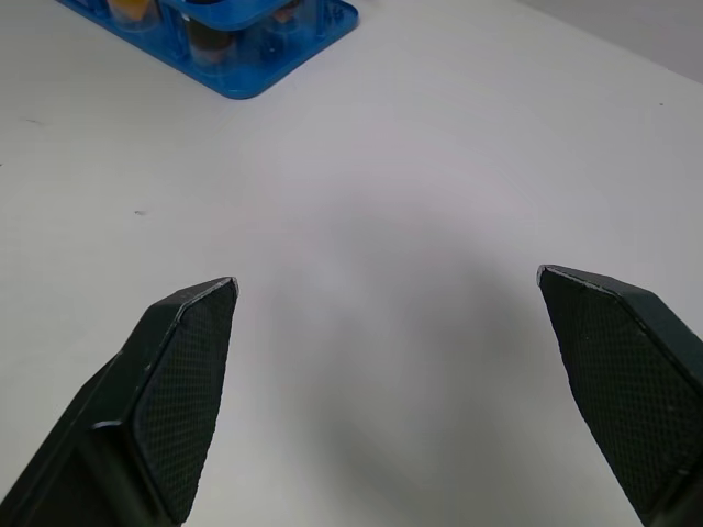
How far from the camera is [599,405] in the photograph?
0.257ft

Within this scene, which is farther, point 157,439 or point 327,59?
point 327,59

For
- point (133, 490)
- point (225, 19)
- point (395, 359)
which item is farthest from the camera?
point (225, 19)

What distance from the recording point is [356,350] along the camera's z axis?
0.524ft

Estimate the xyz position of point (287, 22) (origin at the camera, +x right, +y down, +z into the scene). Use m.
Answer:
(-0.036, -0.152, 0.271)

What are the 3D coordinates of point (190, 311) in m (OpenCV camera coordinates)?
(-0.026, 0.008, 0.074)

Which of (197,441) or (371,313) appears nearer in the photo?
(197,441)

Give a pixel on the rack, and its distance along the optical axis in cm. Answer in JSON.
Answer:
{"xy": [264, 56], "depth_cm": 27.4}

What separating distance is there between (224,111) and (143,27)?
9.7cm

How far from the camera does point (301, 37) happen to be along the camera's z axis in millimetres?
287

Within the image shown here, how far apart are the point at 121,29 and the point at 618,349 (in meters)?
0.34

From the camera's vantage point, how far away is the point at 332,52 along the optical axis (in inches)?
11.76

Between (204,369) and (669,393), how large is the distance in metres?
0.07

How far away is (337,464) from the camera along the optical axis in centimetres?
13.4

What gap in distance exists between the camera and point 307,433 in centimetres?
13.8

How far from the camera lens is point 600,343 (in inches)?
3.07

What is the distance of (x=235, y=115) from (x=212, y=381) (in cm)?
20.6

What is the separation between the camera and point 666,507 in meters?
0.06
